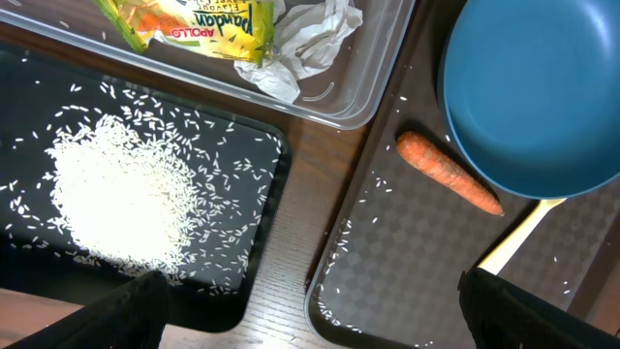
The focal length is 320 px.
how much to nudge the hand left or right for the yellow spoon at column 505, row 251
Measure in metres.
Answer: Right: 0.195 metres.
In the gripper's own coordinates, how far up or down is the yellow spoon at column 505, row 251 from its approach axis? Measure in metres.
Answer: Down: 0.136 metres.
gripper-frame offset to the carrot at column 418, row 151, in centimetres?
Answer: Right: 9.3 centimetres, down: 3.0 centimetres, forward: 18.3 centimetres.
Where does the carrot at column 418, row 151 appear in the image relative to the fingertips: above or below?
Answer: Above.
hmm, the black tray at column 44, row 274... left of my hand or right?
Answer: Left.
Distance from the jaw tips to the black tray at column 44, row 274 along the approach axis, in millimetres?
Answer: Approx. 138 millimetres.
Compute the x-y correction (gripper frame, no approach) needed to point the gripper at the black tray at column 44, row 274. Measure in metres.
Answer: Left: 0.238 metres, down: 0.129 metres.
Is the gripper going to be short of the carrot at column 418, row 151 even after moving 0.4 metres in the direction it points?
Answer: No.
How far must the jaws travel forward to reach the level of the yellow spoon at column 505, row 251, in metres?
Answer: Approx. 0.179 metres.
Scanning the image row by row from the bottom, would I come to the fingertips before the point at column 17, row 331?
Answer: No.
